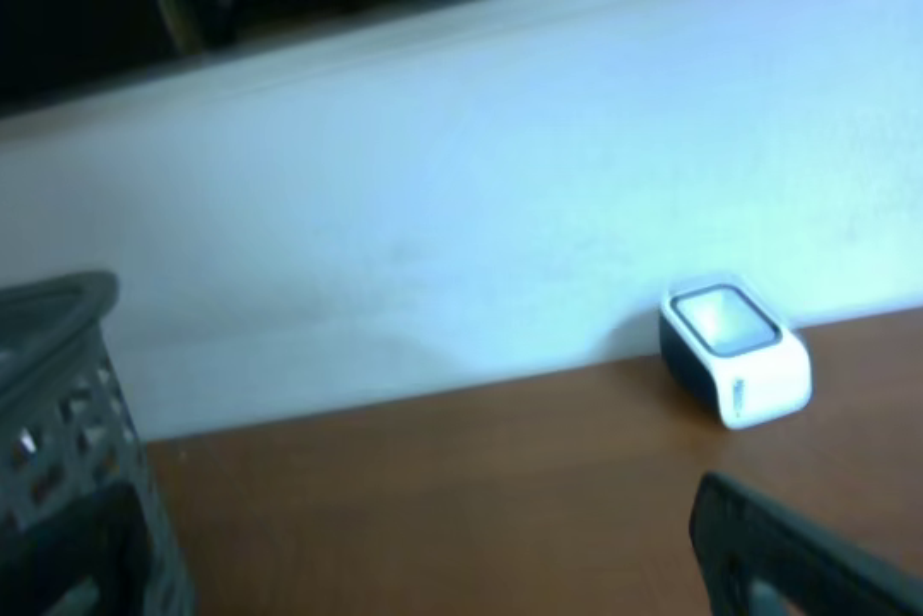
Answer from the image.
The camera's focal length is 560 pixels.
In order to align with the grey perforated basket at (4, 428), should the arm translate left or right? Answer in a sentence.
In the photo, the grey perforated basket is found to the left of the gripper.
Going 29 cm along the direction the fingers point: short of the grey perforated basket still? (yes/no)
no
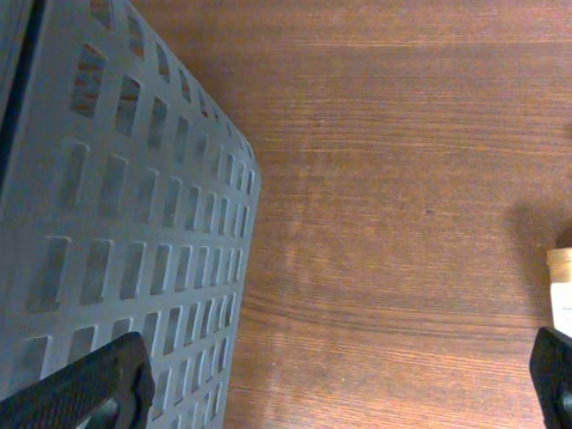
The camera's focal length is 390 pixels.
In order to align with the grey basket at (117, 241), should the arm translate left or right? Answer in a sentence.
In the photo, the grey basket at (117, 241) is found to the left of the gripper.
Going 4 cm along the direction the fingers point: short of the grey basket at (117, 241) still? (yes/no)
yes
